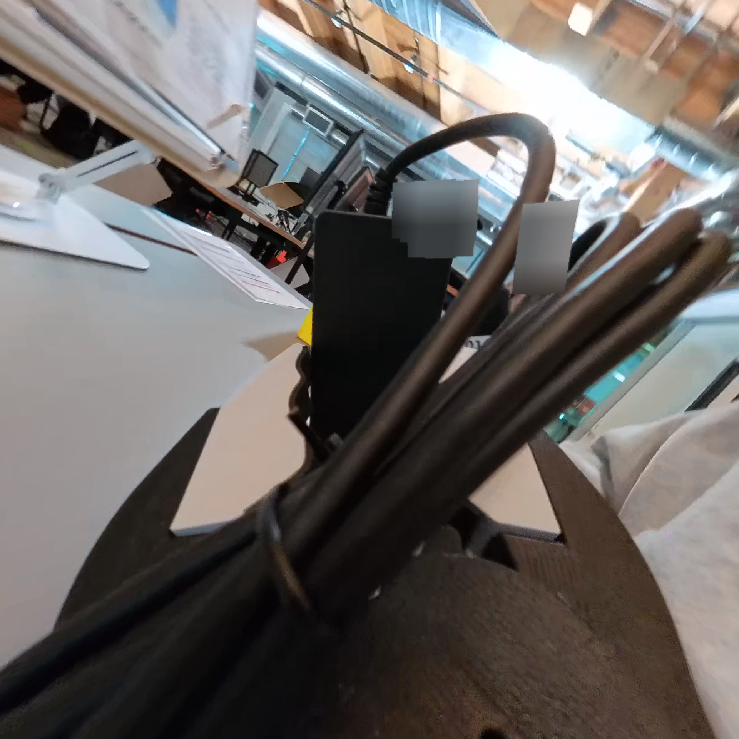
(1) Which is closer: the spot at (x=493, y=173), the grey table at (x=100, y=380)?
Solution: The grey table at (x=100, y=380).
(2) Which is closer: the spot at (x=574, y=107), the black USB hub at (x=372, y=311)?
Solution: The black USB hub at (x=372, y=311).
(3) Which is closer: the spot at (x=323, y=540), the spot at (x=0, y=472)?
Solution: The spot at (x=323, y=540).
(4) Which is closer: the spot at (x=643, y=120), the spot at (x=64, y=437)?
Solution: The spot at (x=64, y=437).
